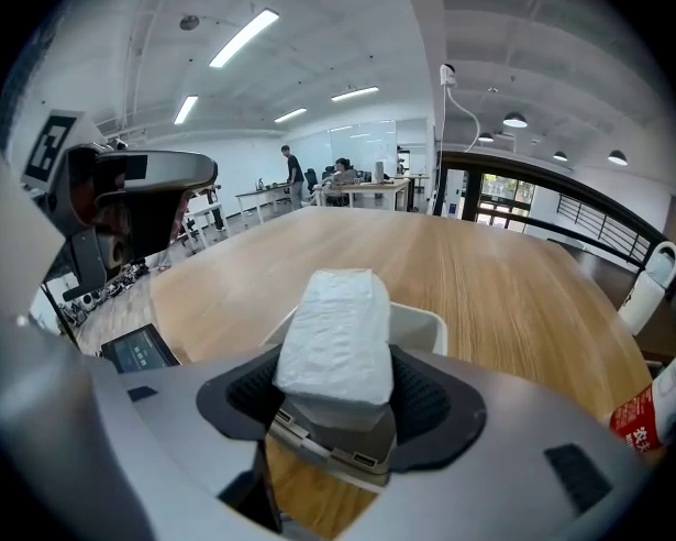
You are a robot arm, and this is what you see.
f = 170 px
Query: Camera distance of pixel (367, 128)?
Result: 3.923 m
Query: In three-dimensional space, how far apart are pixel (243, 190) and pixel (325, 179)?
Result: 4.570 m
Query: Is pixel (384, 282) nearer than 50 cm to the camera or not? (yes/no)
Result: yes
